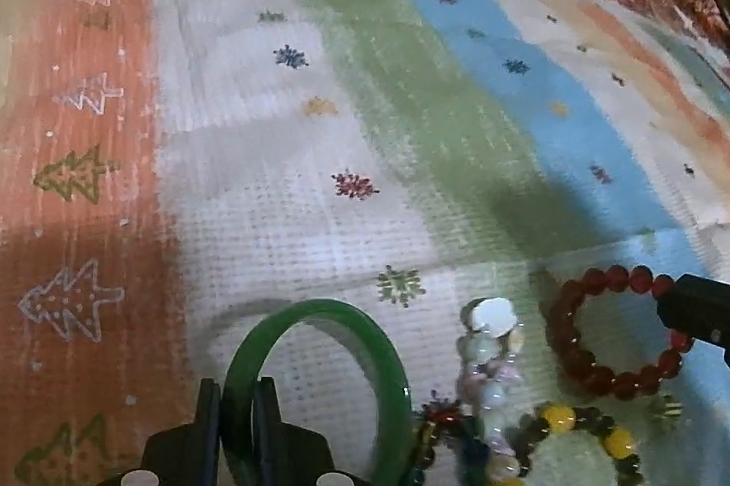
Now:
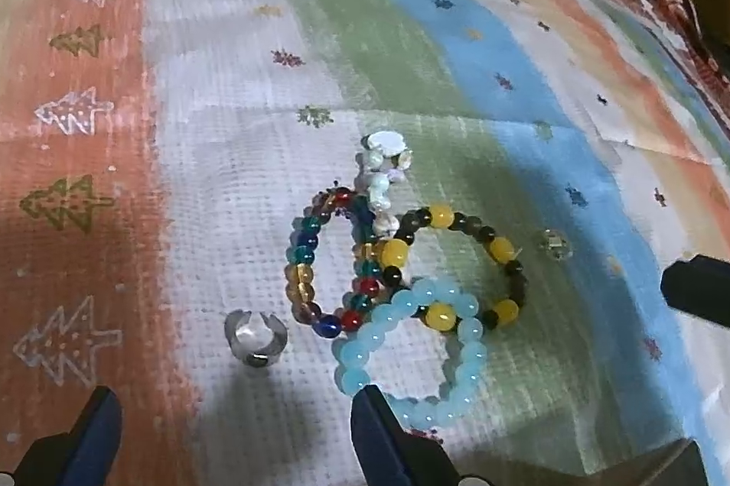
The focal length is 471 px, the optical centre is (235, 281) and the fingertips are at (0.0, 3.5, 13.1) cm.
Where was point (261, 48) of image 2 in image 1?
[319, 174]
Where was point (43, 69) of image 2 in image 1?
[27, 224]
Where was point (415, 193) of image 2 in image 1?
[527, 387]
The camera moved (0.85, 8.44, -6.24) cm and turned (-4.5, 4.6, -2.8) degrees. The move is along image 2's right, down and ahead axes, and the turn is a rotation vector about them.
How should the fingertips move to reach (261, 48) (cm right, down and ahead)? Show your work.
Same point in image 1: (319, 174)
Lens distortion: too large to triangulate
Depth ~ 28.2 cm
Right of the camera ~ 1.7 cm
Down from the camera ~ -15.3 cm
Offset = (right, down, depth) - fingertips = (1.7, -15.3, 28.2) - (0.0, 3.5, 13.1) = (1.7, -18.8, 15.1) cm
Between the fingers? no
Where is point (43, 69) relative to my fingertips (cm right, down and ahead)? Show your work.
Same point in image 1: (27, 224)
Lens distortion: too large to triangulate
Depth ~ 25.0 cm
Right of the camera ~ -11.7 cm
Down from the camera ~ -13.0 cm
Offset = (right, down, depth) - fingertips = (-11.7, -13.0, 25.0) - (0.0, 3.5, 13.1) = (-11.7, -16.5, 11.9) cm
Between the fingers? no
